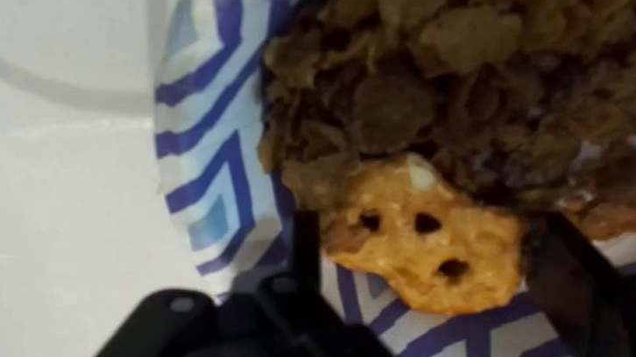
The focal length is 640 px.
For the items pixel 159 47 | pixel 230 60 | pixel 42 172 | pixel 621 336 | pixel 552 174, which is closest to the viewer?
pixel 621 336

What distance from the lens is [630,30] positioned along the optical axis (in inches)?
5.24

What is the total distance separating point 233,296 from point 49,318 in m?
0.15

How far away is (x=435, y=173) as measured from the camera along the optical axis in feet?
0.51

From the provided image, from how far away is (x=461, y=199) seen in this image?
0.520ft

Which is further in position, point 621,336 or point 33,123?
point 33,123

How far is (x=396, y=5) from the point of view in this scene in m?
0.13

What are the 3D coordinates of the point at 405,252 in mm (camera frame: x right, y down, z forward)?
(23, 19, 167)

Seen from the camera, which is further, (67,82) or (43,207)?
(43,207)

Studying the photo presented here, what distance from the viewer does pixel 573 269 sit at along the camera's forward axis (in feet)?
0.46

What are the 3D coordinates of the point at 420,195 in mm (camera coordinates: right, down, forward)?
(25, 4, 158)

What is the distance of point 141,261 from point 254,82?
0.330 ft

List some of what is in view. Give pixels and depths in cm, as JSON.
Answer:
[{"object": "pretzel crisp", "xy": [441, 259], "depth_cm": 16.7}, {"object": "cereal flakes", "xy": [477, 63], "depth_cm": 13.6}]

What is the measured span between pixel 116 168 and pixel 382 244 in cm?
9.0

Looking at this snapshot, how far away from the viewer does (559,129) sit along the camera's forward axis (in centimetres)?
14.8

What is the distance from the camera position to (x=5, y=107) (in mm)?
196

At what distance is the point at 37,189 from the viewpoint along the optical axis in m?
0.21

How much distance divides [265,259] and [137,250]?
78 mm
